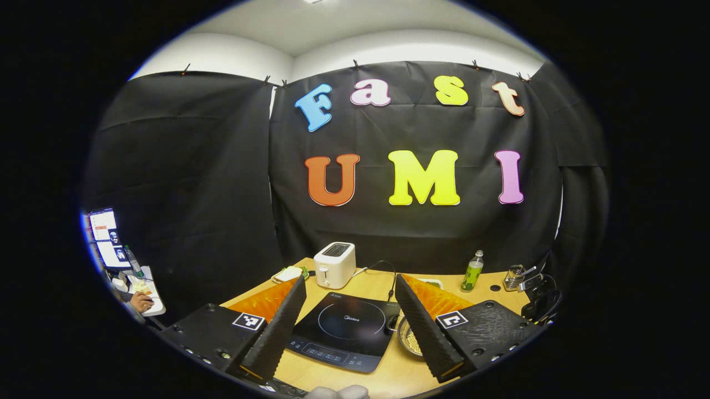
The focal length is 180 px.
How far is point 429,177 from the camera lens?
72.4 cm

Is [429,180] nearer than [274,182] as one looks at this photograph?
Yes

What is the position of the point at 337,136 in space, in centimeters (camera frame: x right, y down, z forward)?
(-8.1, -37.8, 84.2)

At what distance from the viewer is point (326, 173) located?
0.874 m

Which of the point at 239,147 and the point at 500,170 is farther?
the point at 239,147

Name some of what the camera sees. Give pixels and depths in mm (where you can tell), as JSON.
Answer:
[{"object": "cooktop", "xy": [346, 327], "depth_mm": 354}, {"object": "pot", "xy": [408, 338]}]

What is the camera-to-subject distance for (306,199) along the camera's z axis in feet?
3.008

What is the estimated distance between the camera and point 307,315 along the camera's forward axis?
0.400 meters

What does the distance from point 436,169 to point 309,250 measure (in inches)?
31.91

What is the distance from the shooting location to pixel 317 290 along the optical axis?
1.952 feet

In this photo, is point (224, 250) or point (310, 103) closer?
point (224, 250)

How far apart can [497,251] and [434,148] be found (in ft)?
2.139

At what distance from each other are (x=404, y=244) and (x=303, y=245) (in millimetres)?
547

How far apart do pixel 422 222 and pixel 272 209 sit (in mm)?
809

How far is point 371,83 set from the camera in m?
0.747

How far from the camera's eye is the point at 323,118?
0.850 metres

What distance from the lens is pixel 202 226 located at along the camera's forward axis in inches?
23.78

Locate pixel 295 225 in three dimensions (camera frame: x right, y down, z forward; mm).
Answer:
(-322, 150, 946)
